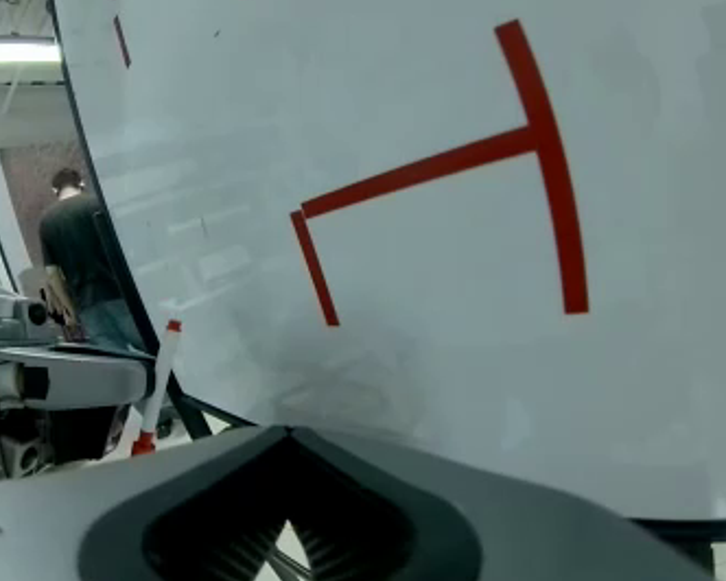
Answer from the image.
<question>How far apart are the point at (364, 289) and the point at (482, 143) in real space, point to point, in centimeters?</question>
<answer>About 10.3 cm apart.</answer>
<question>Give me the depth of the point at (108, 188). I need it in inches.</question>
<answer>Estimated at 13.7 in.</answer>
